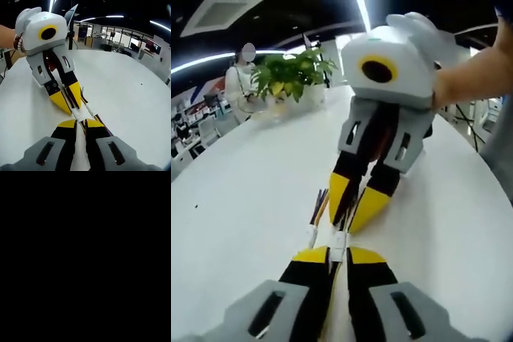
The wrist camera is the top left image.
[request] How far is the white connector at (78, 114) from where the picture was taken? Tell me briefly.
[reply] The estimated depth of the white connector at (78, 114) from the camera is 5.6 inches.
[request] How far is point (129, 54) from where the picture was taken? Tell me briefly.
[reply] The estimated depth of point (129, 54) from the camera is 141.2 inches.
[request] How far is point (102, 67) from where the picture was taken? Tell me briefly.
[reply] The estimated depth of point (102, 67) from the camera is 13.3 inches.
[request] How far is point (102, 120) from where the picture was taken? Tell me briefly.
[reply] The estimated depth of point (102, 120) from the camera is 5.5 inches.
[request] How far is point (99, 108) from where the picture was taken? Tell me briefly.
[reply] The estimated depth of point (99, 108) from the camera is 6.3 inches.
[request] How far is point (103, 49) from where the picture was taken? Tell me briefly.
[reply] The estimated depth of point (103, 49) from the camera is 178.0 inches.
